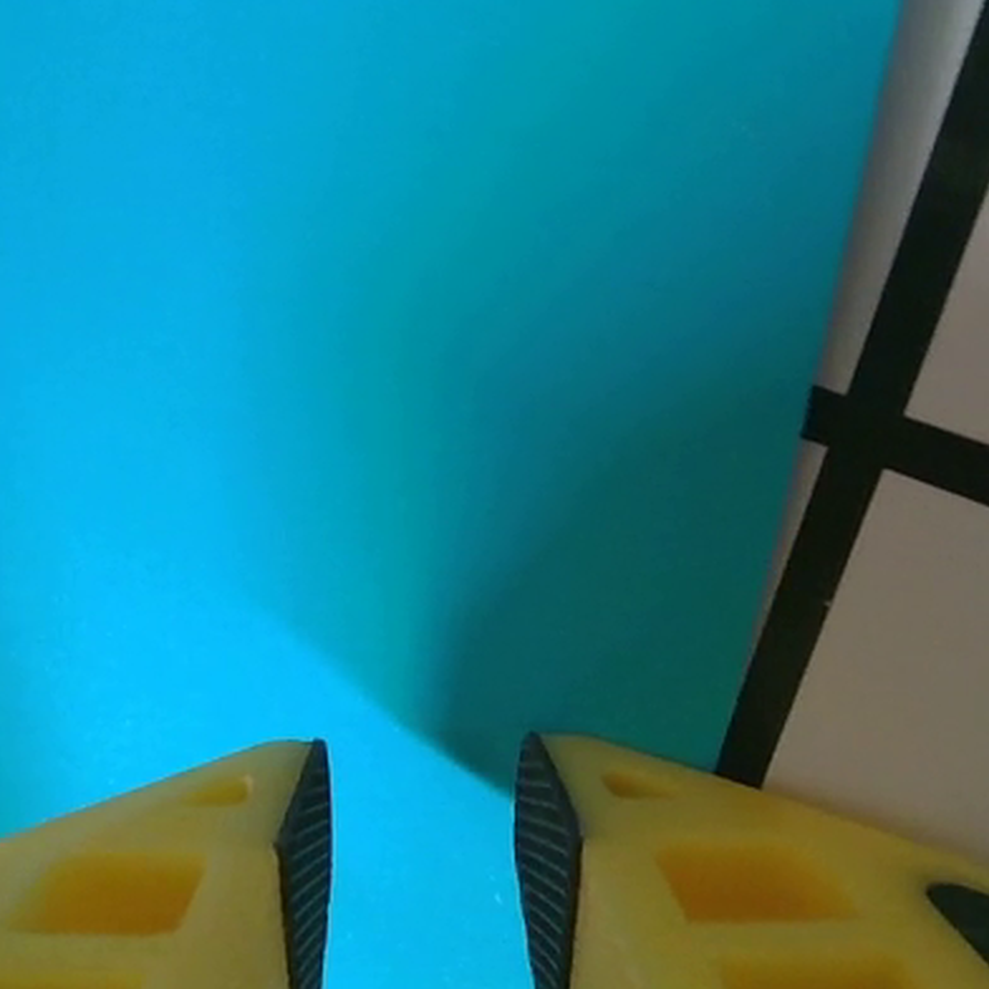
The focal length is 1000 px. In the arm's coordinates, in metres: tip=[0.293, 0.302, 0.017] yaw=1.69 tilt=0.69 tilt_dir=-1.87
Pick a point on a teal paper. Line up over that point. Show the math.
Teal paper: at (422, 142)
Going straight down, the gripper lands at: (467, 758)
Offset right in the picture ≈ -0.002 m
Offset up in the picture ≈ 0.058 m
Picture right, in the arm's axes = (cos(yaw), sin(yaw)) = (cos(1.69), sin(1.69)) = (-0.119, 0.993)
Picture up, in the arm's axes = (-sin(yaw), cos(yaw)) = (-0.993, -0.119)
Move = offset right · picture right + offset up · picture up = -0.002 · (-0.119, 0.993) + 0.058 · (-0.993, -0.119) = (-0.057, -0.009) m
Target = tip + move = (0.293, 0.302) + (-0.057, -0.009) = (0.236, 0.293) m
Length of the move = √((-0.057)² + (-0.009)²) = 0.058 m
Already lined up (within 0.02 m)? 0.058 ≥ 0.02, so no
